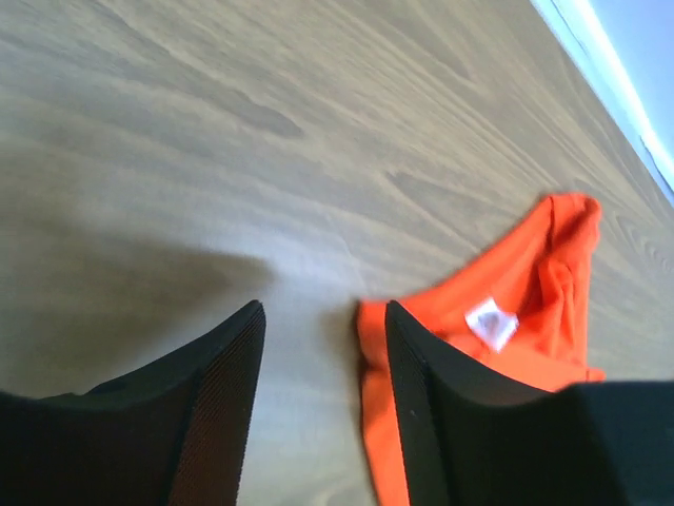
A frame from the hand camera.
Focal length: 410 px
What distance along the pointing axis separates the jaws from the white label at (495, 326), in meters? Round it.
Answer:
about 0.04 meters
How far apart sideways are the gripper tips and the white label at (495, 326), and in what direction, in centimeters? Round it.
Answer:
right 10 centimeters
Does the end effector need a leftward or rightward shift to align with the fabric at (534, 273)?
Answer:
right
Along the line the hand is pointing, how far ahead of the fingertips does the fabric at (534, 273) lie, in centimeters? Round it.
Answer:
about 9 centimeters
